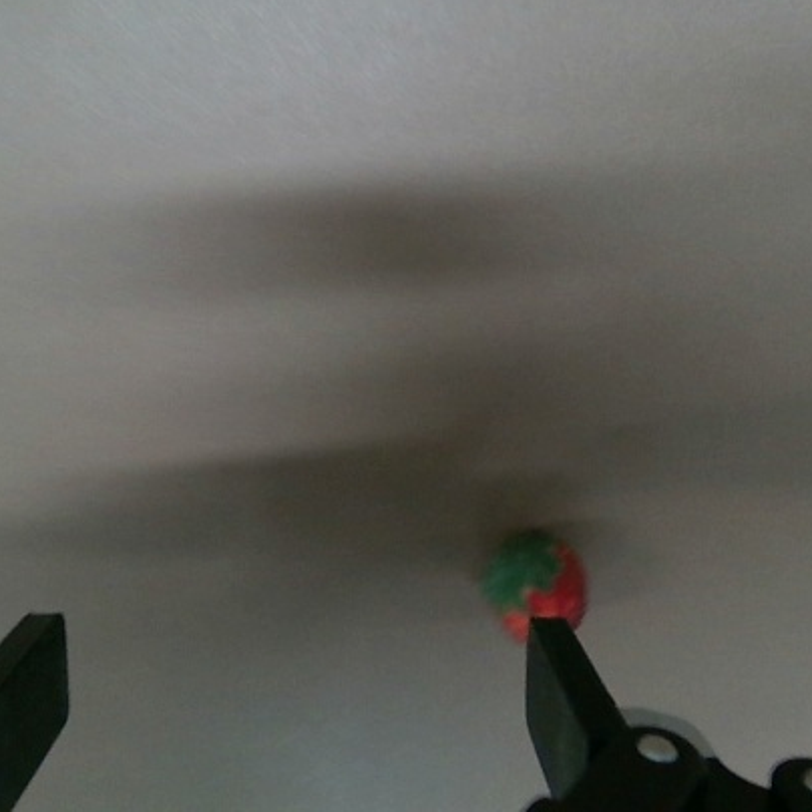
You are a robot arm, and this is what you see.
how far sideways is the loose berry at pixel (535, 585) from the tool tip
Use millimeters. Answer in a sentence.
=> Relative to the jaws, the side-to-side position of the loose berry at pixel (535, 585) is 66 millimetres to the right.
